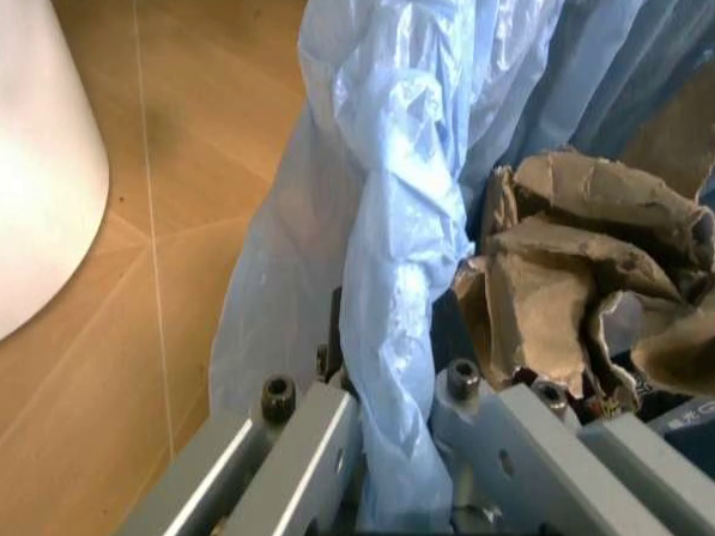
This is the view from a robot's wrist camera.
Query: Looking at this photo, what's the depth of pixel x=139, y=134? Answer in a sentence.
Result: The camera sees pixel x=139, y=134 at a depth of 55.1 cm.
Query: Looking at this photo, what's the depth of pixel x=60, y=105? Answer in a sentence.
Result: The camera sees pixel x=60, y=105 at a depth of 38.3 cm.
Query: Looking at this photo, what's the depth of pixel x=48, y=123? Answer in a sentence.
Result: The camera sees pixel x=48, y=123 at a depth of 36.6 cm.
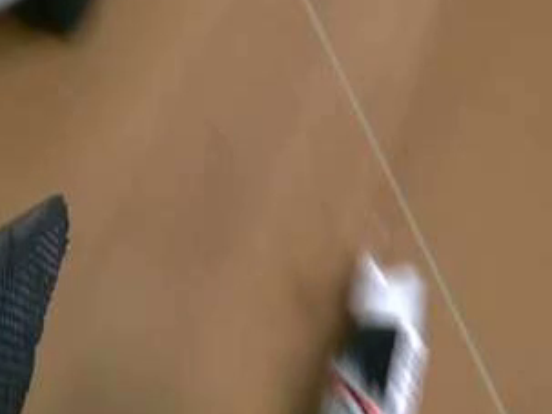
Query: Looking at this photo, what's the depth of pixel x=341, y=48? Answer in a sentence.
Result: The camera sees pixel x=341, y=48 at a depth of 42.2 cm.
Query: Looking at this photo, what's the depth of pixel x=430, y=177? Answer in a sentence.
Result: The camera sees pixel x=430, y=177 at a depth of 37.6 cm.
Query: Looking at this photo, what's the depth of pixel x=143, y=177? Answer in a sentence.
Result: The camera sees pixel x=143, y=177 at a depth of 35.9 cm.
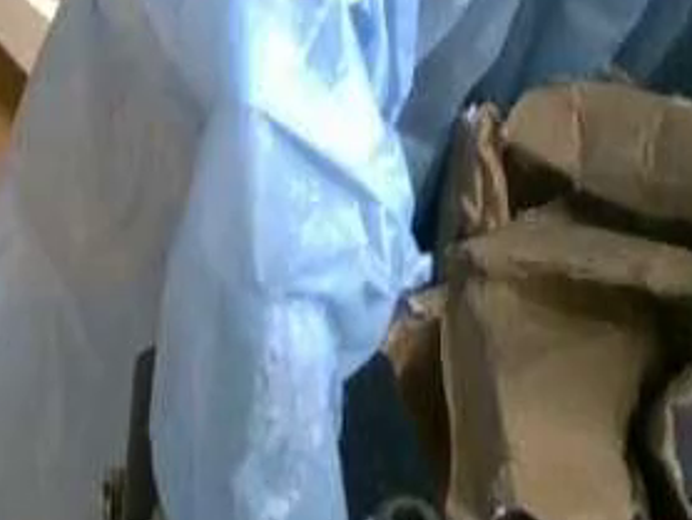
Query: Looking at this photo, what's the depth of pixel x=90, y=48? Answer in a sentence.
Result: The camera sees pixel x=90, y=48 at a depth of 13.0 cm.
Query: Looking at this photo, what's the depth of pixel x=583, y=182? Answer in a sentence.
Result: The camera sees pixel x=583, y=182 at a depth of 21.3 cm.
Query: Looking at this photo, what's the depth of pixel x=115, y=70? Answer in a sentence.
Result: The camera sees pixel x=115, y=70 at a depth of 12.6 cm.
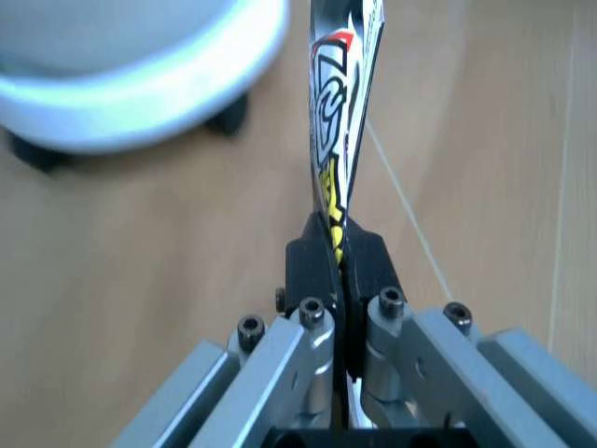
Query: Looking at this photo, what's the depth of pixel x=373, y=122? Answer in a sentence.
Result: The camera sees pixel x=373, y=122 at a depth of 43.2 cm.
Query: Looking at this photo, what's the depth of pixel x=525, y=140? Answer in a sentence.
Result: The camera sees pixel x=525, y=140 at a depth of 40.6 cm.
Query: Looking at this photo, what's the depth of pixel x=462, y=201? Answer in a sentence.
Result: The camera sees pixel x=462, y=201 at a depth of 36.3 cm.
